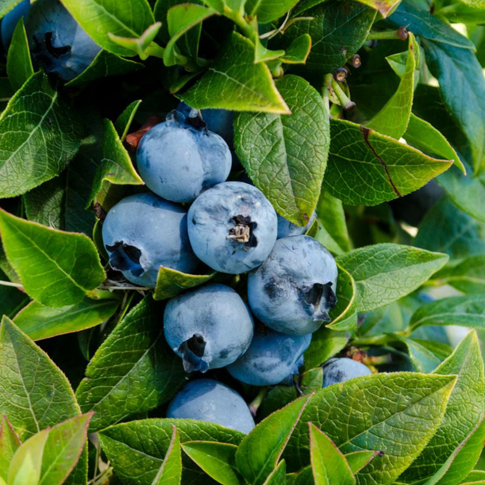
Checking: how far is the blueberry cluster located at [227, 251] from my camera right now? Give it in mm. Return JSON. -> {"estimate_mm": 147}
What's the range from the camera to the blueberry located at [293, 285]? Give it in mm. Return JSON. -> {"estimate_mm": 152}
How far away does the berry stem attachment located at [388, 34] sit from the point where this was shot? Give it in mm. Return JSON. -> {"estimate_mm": 177}
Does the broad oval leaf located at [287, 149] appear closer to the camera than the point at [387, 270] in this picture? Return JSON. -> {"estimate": true}
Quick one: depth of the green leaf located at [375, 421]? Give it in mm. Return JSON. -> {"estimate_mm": 154}
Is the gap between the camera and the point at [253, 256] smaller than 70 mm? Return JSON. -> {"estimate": false}
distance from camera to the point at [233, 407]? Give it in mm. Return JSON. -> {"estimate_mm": 162}
